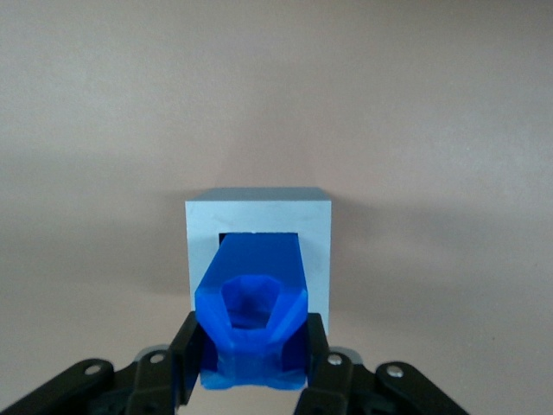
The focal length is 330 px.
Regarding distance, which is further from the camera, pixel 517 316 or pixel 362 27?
pixel 517 316

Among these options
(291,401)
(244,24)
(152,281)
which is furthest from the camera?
(291,401)

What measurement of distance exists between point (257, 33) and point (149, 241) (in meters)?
0.193

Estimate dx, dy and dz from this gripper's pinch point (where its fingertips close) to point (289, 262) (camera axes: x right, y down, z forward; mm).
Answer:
(14, -27, 9)

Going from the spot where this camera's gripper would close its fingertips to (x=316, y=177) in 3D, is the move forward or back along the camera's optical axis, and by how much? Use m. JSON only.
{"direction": "forward", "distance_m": 0.124}

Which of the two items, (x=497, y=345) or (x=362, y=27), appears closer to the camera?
(x=362, y=27)

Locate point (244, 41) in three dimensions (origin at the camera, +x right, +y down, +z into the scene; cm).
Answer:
(-2.8, -13.0, 26.0)

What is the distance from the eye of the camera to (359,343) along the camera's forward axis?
1.000 ft

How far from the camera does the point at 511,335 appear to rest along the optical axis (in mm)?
304

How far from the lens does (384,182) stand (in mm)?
279

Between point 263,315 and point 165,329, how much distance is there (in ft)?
0.659

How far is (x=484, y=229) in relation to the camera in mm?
287

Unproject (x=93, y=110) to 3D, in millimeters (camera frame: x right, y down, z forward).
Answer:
(-152, -80, 269)

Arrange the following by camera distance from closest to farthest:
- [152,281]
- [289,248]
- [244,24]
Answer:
1. [289,248]
2. [244,24]
3. [152,281]

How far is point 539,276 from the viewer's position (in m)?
0.294

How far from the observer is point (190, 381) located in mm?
121

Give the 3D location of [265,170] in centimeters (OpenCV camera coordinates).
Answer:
(-1.2, -3.1, 27.7)

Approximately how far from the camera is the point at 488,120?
27.1 cm

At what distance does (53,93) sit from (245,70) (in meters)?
0.157

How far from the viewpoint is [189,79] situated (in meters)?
0.265

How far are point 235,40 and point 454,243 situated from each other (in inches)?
9.83

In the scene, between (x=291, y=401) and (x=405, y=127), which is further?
(x=291, y=401)

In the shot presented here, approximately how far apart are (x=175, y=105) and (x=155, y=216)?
0.310 ft

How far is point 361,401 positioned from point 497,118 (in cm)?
26.7

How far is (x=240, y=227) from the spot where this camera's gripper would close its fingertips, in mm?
67

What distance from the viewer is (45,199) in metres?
0.282

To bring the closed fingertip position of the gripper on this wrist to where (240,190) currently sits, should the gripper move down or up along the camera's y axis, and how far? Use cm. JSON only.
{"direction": "up", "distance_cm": 6.7}
